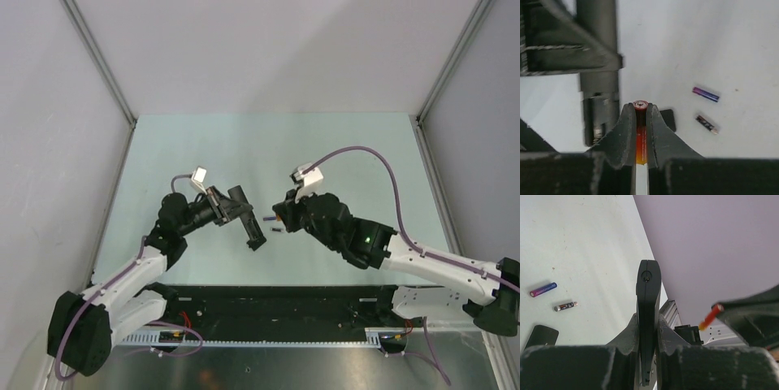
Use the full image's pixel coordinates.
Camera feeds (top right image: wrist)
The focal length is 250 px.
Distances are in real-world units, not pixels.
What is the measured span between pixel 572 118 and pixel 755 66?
1.049ft

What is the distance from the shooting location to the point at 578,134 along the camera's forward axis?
43.2 cm

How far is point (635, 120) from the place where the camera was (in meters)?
0.115

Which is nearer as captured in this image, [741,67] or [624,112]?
[624,112]

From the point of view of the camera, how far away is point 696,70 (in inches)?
16.41

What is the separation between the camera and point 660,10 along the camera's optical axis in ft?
1.538

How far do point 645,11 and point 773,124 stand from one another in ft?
0.983

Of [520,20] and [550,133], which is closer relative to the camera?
[520,20]

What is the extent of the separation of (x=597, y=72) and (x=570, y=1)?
1.260 ft

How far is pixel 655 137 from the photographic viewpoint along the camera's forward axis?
0.094 meters

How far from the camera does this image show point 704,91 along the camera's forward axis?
39.5 centimetres

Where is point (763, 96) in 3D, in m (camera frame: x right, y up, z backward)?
(0.173, 0.002, -0.380)

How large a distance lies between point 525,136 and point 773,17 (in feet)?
1.593

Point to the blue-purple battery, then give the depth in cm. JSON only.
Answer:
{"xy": [706, 94], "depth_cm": 39.3}

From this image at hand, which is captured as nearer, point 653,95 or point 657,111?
point 657,111

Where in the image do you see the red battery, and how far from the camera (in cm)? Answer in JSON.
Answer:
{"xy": [641, 105], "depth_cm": 14.1}

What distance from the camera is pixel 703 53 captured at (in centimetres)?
42.3

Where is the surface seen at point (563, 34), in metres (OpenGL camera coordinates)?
(-0.073, 0.054, -0.208)

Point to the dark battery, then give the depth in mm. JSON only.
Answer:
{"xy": [706, 124], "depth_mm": 381}

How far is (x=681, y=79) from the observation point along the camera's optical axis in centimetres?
41.8
